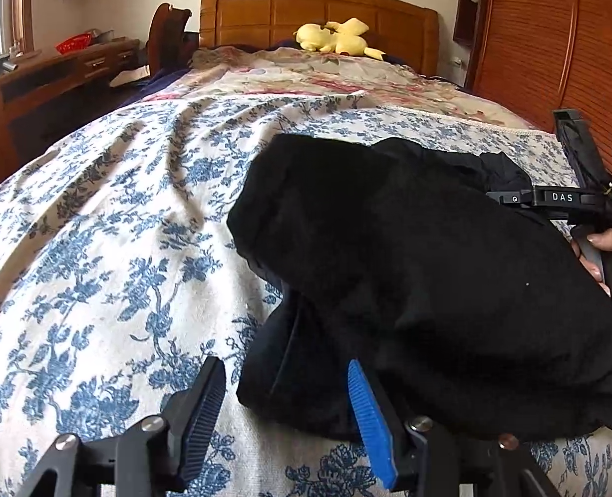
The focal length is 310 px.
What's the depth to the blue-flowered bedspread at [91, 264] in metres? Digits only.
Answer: 0.193
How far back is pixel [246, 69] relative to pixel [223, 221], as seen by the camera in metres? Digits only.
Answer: 0.833
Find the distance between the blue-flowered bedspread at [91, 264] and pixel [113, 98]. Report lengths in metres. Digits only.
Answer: 1.296
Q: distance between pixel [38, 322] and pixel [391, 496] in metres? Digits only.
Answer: 0.224
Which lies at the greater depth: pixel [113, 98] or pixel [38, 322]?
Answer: pixel [113, 98]
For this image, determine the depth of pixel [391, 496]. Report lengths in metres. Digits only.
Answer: 0.088
